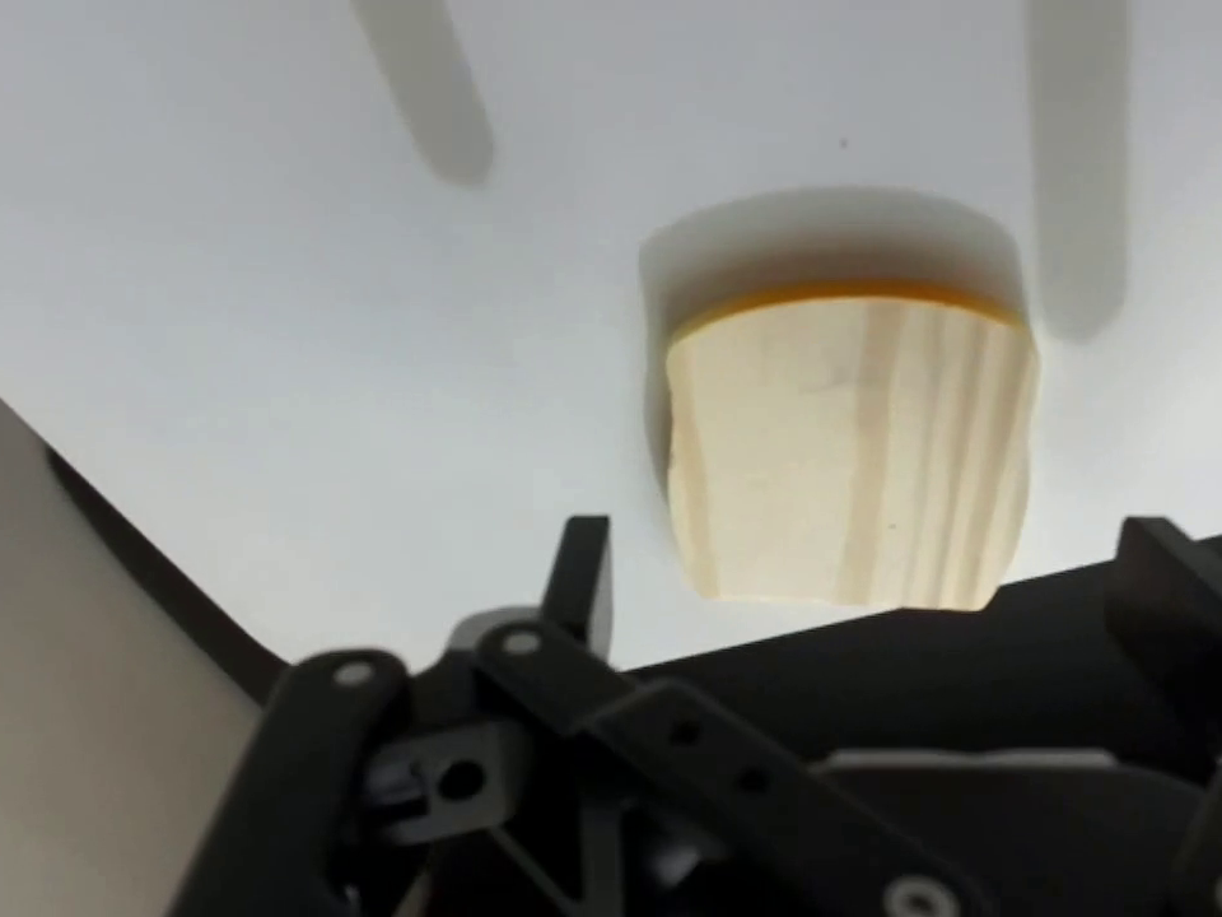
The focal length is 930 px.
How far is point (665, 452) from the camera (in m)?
0.179
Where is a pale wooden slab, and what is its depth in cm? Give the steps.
Pixel: (848, 392)
Opposite edges: (673, 439), (1026, 449)
Apparent span = √((1026 − 673)² + (449 − 439)²) = 353 px
Actual span ≈ 6.4 cm
Depth = focal length × actual span / apparent span = 930 × 6.4 / 353 = 16.9 cm
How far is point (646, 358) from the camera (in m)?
0.166
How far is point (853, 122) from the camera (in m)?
0.136
